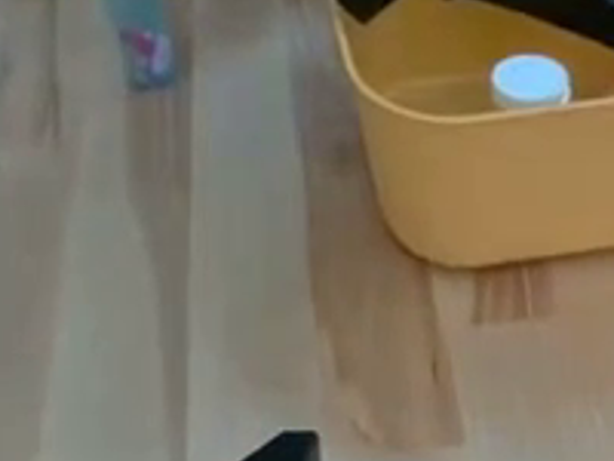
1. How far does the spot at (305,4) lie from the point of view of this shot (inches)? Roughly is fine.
20
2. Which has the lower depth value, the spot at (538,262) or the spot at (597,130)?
spot at (597,130)
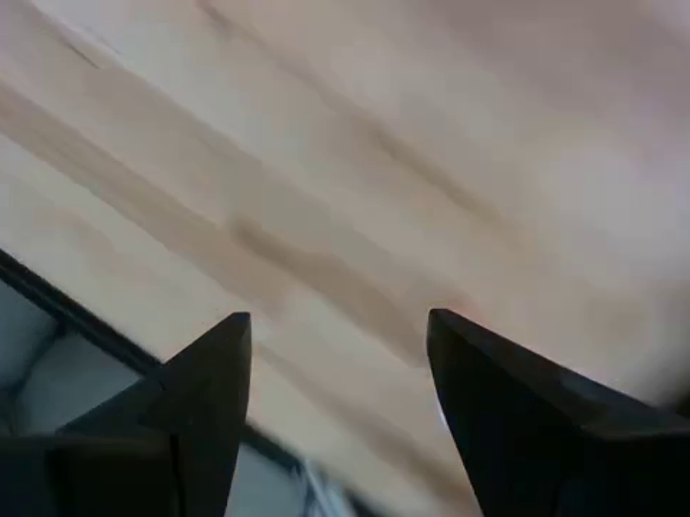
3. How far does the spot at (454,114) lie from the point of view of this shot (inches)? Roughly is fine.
8
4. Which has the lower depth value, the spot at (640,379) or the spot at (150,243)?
spot at (640,379)
